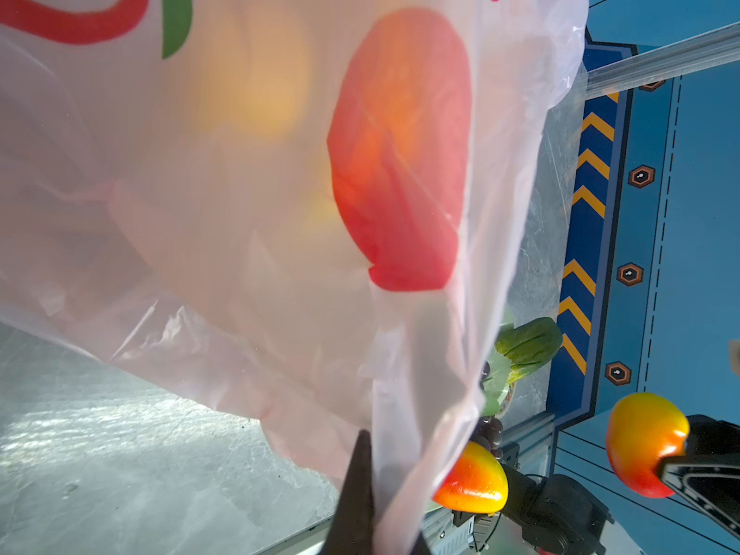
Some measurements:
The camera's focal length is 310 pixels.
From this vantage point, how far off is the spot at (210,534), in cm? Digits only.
22.4
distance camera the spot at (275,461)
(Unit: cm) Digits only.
25.2
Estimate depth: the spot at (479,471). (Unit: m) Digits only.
0.257
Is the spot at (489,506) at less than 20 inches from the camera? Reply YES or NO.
YES
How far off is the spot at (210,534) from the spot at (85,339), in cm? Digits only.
15.5
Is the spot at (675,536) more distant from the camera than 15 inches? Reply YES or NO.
YES
